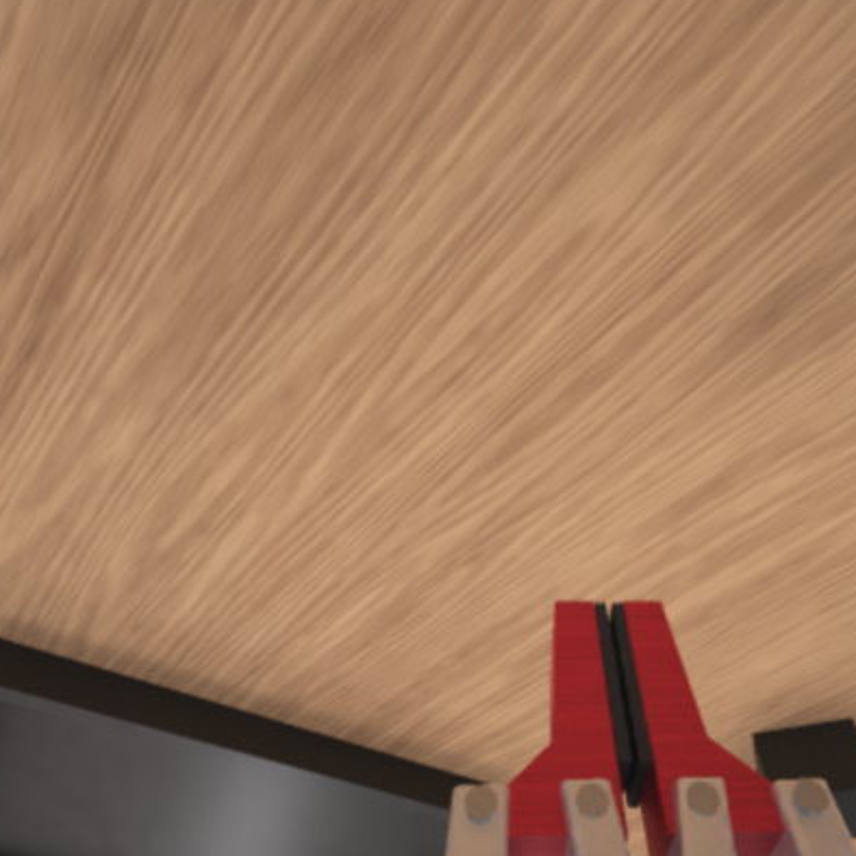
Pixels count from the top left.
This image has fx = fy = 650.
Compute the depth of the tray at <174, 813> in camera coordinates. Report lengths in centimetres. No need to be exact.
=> 26 cm
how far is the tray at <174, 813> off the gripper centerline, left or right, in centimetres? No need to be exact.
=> left 15 cm
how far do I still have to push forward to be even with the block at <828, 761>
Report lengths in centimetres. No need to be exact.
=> 3 cm
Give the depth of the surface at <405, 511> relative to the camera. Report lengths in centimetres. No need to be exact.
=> 17 cm
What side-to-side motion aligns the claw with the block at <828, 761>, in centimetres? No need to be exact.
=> right 9 cm
